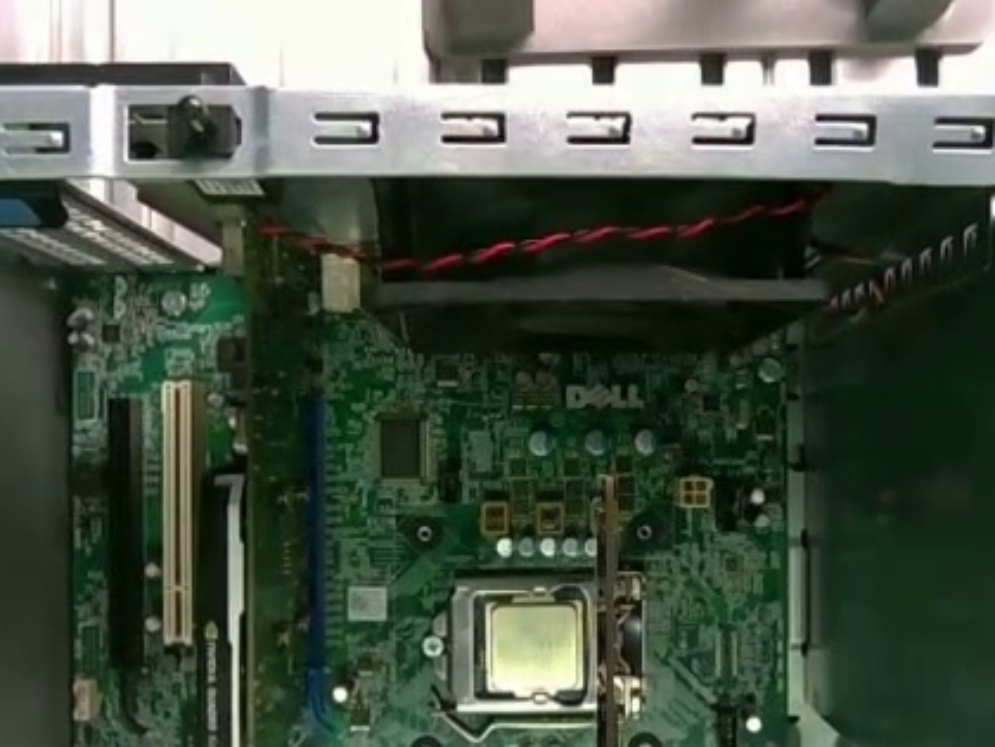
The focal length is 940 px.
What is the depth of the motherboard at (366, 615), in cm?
32.0
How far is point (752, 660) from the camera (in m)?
0.33
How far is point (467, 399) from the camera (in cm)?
32.1
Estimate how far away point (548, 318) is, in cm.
21.9
